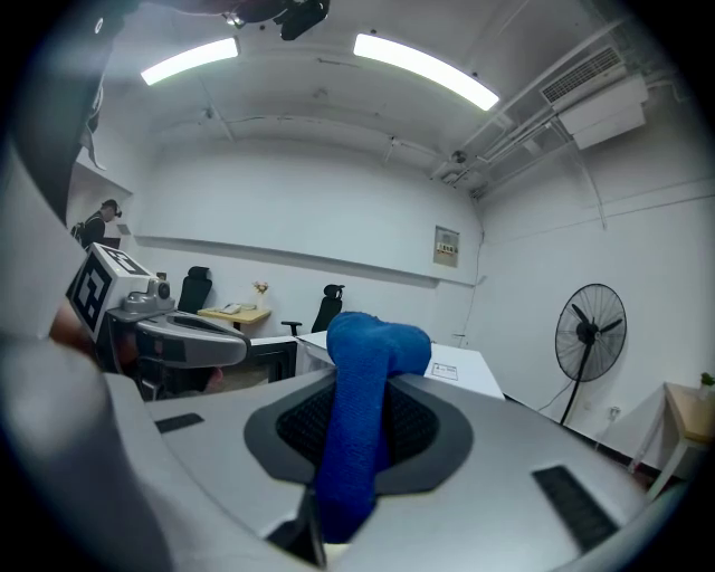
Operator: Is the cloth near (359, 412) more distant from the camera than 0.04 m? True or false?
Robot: true
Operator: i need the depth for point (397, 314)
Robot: It's about 2.2 m away.
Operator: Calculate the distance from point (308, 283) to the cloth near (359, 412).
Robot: About 2.0 m.
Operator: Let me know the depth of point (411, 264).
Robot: That's 2.2 m.
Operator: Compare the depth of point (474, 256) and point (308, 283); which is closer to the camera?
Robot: The closer one is point (308, 283).
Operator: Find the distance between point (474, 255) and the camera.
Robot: 2.3 m.
